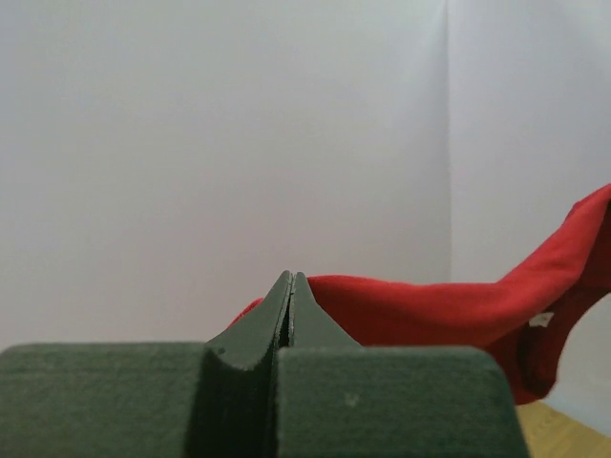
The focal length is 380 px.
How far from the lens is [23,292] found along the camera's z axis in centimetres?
54.0

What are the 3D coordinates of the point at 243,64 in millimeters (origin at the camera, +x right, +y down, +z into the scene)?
(-113, -299, 657)

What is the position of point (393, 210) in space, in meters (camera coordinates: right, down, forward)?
(0.206, -0.056, 0.900)

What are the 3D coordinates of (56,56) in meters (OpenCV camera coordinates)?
(-0.352, -0.248, 0.518)

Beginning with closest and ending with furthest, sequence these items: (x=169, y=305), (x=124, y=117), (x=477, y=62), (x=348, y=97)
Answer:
(x=124, y=117), (x=169, y=305), (x=348, y=97), (x=477, y=62)

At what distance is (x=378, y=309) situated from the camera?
17.7 cm

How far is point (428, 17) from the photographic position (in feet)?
2.81

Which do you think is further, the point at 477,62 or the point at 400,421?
the point at 477,62

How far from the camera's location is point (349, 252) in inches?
33.51

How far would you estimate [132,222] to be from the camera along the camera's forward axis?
0.60 m

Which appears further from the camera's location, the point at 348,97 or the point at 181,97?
the point at 348,97

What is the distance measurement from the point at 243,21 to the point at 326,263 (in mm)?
494

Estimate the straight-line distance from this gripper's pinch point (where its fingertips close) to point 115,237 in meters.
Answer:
0.54

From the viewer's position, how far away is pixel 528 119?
784 millimetres

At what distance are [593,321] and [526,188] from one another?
306mm

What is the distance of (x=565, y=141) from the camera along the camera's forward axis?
2.413ft

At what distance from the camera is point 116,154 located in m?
0.58

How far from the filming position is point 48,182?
536 mm

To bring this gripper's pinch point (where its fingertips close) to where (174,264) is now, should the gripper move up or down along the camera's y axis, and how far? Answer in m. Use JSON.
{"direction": "down", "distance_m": 0.036}

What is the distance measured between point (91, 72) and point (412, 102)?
2.159 ft

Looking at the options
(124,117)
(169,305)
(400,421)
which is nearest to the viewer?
(400,421)

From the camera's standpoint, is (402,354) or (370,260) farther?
(370,260)

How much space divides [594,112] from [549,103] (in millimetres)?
82

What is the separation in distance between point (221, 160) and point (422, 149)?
506 mm

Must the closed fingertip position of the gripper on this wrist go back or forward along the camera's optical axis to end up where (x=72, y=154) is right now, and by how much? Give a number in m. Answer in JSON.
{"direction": "forward", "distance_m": 0.397}

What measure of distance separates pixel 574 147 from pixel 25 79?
935mm

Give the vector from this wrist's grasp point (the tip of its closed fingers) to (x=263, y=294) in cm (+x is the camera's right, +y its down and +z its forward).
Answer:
(-8.4, 10.3, 60.3)
